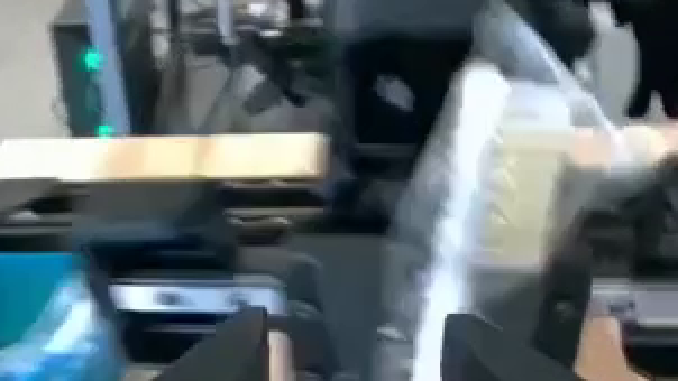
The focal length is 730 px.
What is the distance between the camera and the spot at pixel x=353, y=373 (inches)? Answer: 6.3in.
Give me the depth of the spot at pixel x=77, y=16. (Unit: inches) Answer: 79.5in.
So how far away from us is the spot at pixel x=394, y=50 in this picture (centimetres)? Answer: 18.1cm.
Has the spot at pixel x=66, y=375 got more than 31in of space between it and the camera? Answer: No.
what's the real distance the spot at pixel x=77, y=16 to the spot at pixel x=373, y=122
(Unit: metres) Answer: 2.023m.
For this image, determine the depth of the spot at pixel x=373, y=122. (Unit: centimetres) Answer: 19.7cm.
